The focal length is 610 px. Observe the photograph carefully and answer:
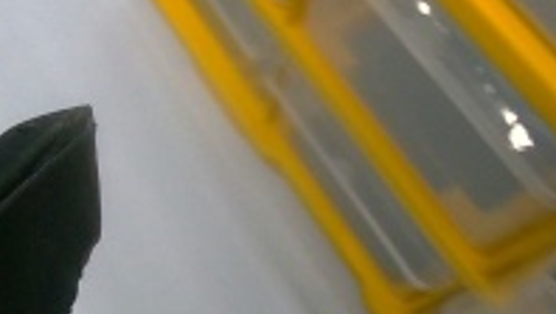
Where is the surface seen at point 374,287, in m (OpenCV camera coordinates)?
(0.049, 0.065, 0.310)

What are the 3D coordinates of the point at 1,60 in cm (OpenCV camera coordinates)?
(-16.5, -5.8, 36.2)

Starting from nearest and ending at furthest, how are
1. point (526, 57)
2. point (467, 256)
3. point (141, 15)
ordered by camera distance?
point (526, 57) < point (467, 256) < point (141, 15)

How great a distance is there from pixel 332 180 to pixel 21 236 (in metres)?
0.242

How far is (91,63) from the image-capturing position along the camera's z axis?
0.366 metres

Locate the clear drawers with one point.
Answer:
(425, 57)

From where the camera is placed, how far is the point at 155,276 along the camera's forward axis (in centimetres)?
32.4

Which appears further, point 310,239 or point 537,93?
point 310,239

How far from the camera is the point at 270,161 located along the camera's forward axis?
0.352 m

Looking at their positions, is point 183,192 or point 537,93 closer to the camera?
point 537,93

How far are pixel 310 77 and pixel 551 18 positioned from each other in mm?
123

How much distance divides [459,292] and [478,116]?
9.8cm

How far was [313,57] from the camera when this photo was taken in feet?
0.805

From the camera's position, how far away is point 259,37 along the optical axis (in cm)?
26.6

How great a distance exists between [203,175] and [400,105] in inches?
6.37

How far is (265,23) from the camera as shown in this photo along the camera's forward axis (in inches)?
10.16

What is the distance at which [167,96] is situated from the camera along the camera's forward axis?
36.3cm

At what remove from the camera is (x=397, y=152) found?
23.1 cm
